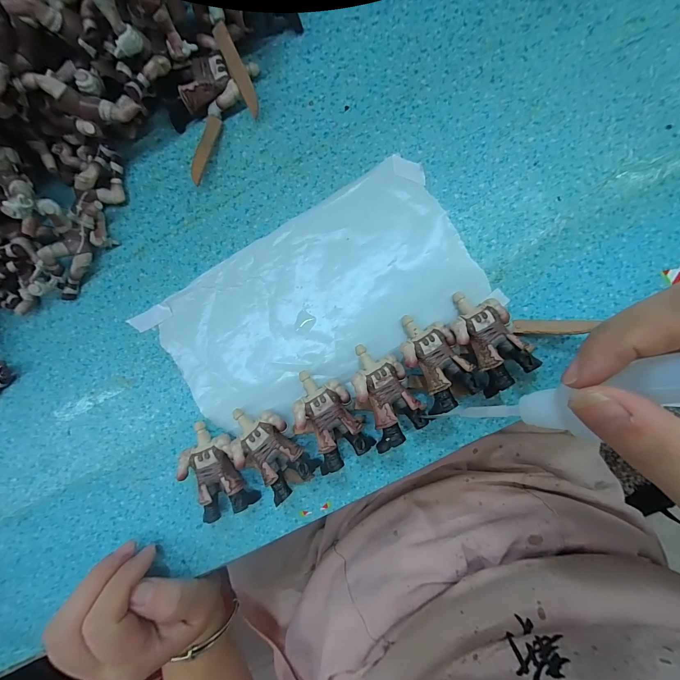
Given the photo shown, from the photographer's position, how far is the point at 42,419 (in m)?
0.222

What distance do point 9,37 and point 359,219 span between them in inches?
7.51

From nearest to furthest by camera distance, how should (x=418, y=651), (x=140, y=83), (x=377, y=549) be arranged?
(x=140, y=83)
(x=418, y=651)
(x=377, y=549)

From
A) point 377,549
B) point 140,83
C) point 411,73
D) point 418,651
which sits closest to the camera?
point 140,83

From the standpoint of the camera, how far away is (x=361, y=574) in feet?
0.940

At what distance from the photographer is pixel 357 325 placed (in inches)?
8.15

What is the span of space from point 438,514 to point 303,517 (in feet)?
0.468

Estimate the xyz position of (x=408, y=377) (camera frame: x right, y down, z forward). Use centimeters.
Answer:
(4.3, 2.4, 20.3)

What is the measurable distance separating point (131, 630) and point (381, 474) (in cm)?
16.8

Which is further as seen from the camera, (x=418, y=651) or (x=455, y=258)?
(x=418, y=651)

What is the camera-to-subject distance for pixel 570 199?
0.194 metres

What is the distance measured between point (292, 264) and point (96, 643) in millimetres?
241

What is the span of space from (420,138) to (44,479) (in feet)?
1.119

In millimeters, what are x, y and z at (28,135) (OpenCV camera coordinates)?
(-182, -120, 188)

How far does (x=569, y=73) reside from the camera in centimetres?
19.1

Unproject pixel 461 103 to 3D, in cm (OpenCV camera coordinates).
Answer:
(7.4, -14.5, 19.7)

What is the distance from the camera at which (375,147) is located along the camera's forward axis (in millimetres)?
202

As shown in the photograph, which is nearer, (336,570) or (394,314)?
(394,314)

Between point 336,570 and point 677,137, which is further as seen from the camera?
point 336,570

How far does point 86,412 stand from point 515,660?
30.2 cm

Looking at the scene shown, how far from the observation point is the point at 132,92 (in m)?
0.171

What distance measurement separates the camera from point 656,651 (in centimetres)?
15.7

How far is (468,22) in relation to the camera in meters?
0.194
